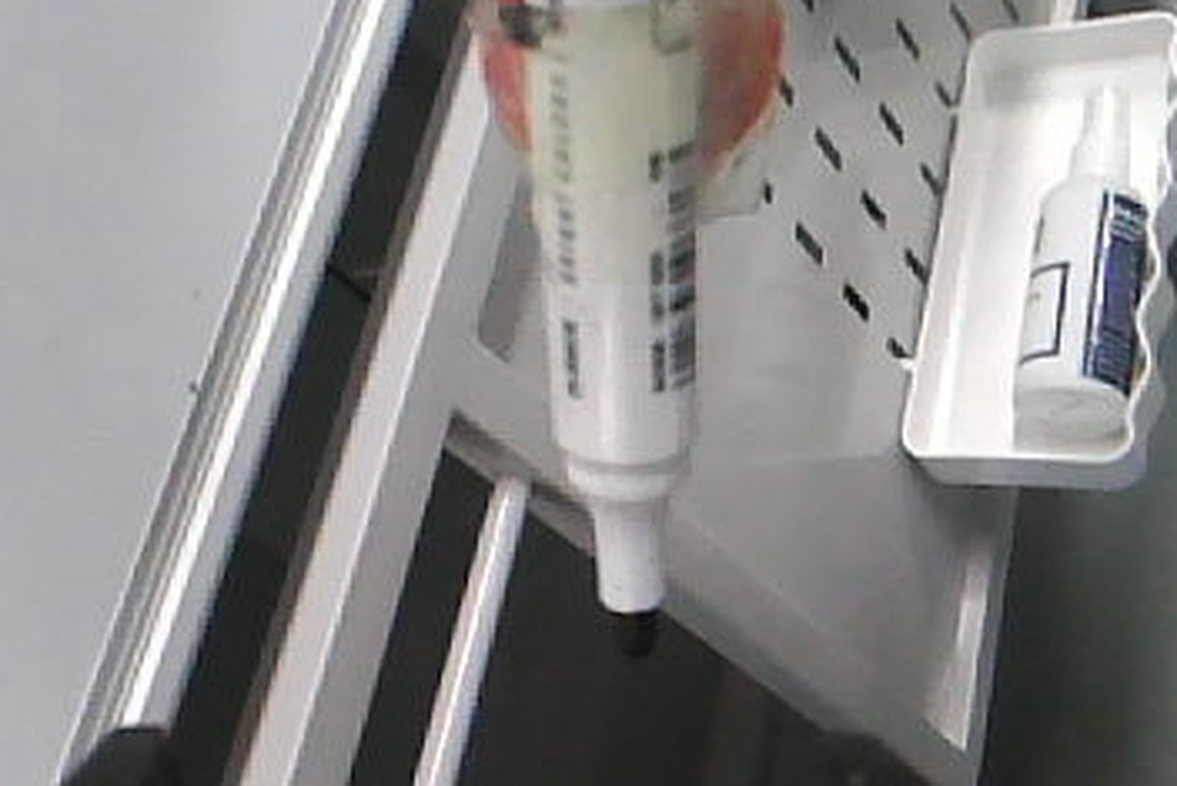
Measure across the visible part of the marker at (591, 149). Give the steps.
Actual span ~ 1.4 cm
Edges: (534, 152), (697, 144)
Span in pixels = sqrt((697 - 534)**2 + (152 - 144)**2) = 163 px
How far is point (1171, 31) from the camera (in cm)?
66.8
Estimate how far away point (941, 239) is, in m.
0.68
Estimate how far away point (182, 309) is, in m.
0.34
